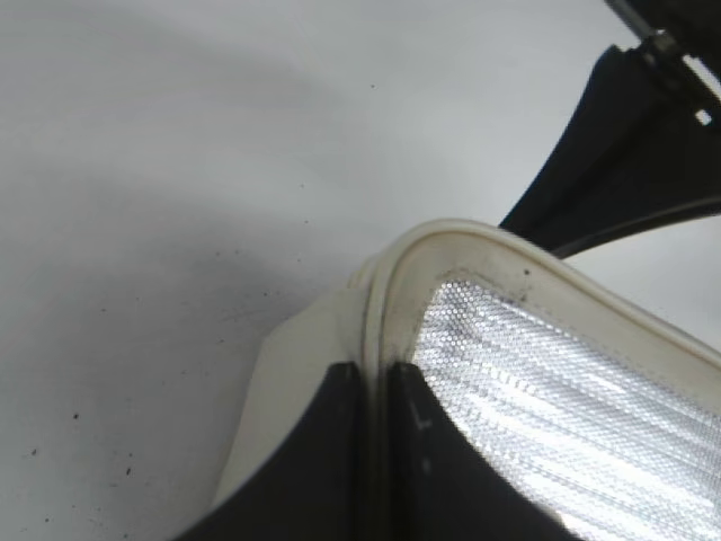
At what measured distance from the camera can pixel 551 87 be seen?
35.8 cm

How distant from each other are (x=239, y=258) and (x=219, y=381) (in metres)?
0.06

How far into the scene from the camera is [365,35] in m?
0.33

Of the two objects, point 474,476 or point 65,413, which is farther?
point 65,413

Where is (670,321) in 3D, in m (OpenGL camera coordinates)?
(0.184, -0.041, -0.331)

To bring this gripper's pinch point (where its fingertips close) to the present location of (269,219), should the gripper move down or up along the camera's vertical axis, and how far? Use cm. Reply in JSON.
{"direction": "up", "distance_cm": 5.2}

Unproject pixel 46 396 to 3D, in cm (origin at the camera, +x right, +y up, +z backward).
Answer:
(-13.1, -6.0, -23.3)

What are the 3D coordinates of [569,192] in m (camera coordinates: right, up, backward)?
(0.064, 0.019, -0.171)

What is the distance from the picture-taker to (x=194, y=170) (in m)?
0.28

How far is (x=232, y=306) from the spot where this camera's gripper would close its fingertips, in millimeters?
158

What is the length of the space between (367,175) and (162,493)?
0.595 feet

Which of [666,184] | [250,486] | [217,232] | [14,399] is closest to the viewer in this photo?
[250,486]

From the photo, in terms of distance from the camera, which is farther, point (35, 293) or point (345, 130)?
point (345, 130)

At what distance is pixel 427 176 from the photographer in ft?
1.03

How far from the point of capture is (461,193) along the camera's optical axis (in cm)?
31.7

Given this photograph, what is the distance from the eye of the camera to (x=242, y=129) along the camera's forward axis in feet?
0.96

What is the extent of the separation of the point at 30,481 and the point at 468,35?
0.33 metres

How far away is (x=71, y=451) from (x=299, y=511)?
0.20 meters

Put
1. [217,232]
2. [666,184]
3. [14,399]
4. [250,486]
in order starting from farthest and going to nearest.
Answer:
[217,232] → [14,399] → [666,184] → [250,486]

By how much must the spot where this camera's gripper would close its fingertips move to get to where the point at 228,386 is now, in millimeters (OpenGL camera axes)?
(-63, -26, -134)

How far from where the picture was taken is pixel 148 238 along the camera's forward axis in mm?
263

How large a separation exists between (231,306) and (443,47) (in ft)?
0.67

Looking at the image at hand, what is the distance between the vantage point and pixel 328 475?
0.08m

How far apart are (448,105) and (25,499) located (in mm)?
285

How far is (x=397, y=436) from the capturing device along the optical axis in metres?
0.10

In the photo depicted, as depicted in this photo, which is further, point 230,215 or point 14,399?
point 230,215

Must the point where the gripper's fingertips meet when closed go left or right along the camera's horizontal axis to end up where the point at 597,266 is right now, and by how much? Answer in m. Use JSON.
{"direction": "right", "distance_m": 0.137}
